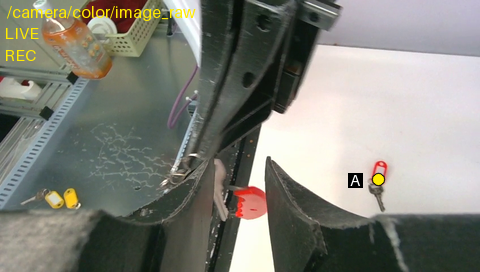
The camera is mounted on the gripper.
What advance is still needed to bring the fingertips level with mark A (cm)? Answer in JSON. {"estimate_cm": 14.6}
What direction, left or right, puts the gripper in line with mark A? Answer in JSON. {"estimate": "right"}
